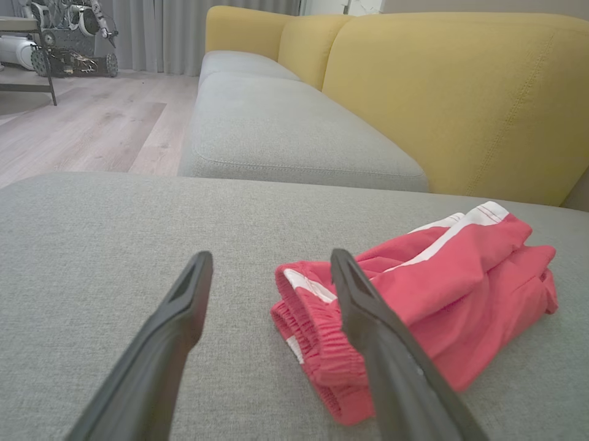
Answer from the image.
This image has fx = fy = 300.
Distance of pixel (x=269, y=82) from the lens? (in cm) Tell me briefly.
Looks like 124.6 cm.
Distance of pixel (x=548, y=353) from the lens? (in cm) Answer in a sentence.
Pixel (x=548, y=353) sits about 24.0 cm away.
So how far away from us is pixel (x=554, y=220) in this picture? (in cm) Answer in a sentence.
Its depth is about 49.1 cm.
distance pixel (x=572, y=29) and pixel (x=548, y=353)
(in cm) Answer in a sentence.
It's about 63.4 cm.
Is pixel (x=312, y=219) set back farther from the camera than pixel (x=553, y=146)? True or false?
False
